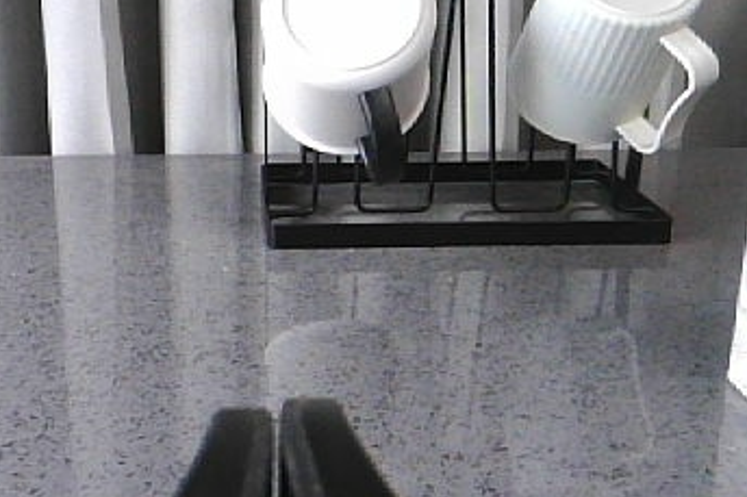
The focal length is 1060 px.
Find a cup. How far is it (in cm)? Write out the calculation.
Location: (602, 40)
Opposite edges: (535, 2), (715, 79)
Size in pixels = √((715 - 535)² + (79 - 2)²) = 196 px
Actual size ≈ 9.6 cm
Depth = focal length × actual size / size in pixels = 1060 × 9.6 / 196 = 51.9 cm
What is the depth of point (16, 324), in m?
0.48
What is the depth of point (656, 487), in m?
0.36
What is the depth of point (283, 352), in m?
0.45
